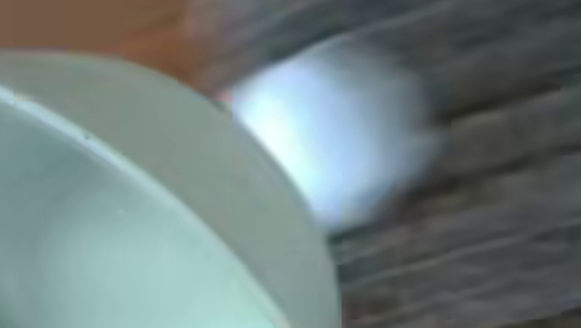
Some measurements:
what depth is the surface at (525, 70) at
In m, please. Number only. 0.383
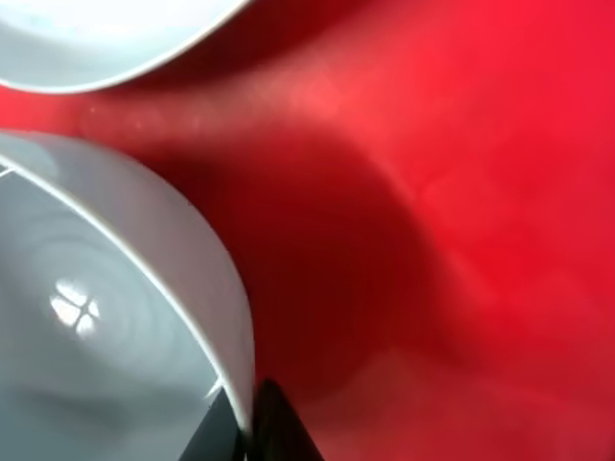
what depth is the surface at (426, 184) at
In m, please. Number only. 0.092
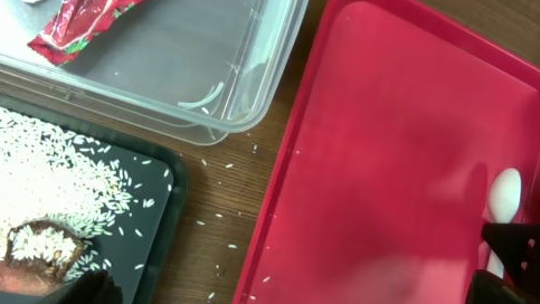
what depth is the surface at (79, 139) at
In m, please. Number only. 0.267
